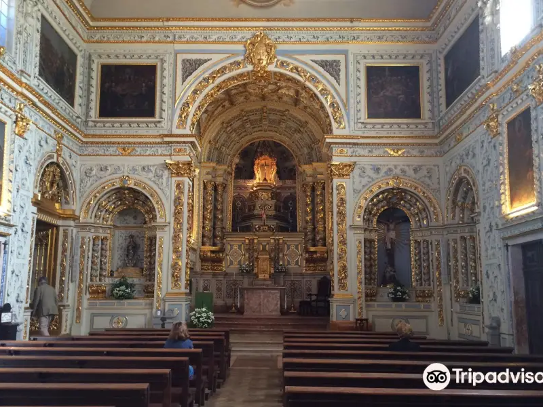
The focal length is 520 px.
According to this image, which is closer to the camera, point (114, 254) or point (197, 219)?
point (114, 254)

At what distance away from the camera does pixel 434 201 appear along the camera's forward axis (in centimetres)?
1872

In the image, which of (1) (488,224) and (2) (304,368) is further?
(1) (488,224)

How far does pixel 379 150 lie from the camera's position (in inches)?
758

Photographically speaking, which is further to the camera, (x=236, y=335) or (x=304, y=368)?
(x=236, y=335)

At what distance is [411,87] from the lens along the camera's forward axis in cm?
1948

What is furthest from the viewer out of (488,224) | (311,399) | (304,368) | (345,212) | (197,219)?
(197,219)

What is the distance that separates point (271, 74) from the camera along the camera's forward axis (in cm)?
1994

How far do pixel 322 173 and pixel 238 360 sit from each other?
13.1m

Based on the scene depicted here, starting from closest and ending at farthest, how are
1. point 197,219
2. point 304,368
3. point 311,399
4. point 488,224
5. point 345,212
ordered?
point 311,399 → point 304,368 → point 488,224 → point 345,212 → point 197,219

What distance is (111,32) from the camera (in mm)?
19563

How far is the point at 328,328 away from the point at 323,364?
1146 cm

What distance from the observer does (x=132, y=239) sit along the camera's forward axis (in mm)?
20174

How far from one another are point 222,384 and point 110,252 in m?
9.91

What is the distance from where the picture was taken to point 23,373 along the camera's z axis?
6.63 metres

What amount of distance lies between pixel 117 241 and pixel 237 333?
5779 mm

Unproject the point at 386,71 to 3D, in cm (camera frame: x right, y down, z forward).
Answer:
(429, -493, 1956)

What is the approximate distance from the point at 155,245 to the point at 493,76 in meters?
12.6

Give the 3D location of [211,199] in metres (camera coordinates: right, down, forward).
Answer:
(-2.97, -0.18, 25.90)

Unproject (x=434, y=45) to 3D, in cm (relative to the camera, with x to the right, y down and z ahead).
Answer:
(604, -584, 1939)

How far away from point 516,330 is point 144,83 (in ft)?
48.5

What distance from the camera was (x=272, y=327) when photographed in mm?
20359

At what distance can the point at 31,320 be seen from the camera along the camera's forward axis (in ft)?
54.7
